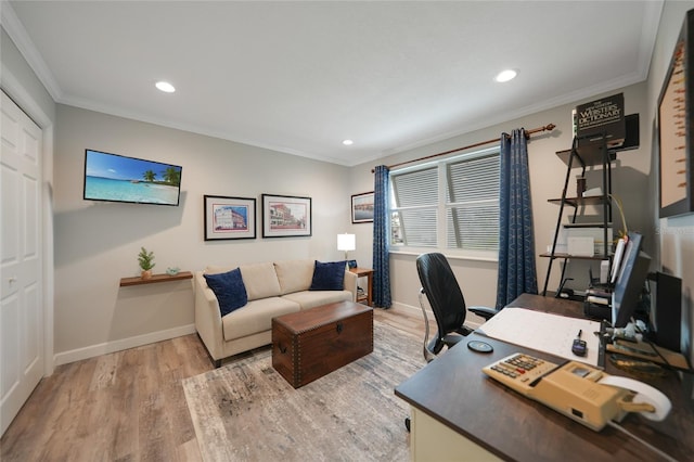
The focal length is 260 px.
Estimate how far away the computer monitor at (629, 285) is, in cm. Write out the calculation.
Edges: (642, 235), (615, 327)
Physical span ≈ 35.1 cm
Apparent span = √((642 - 615)² + (327 - 235)²) = 96 px
Distance = focal length × physical span / apparent span = 260 × 35.1 / 96 = 95.1 cm
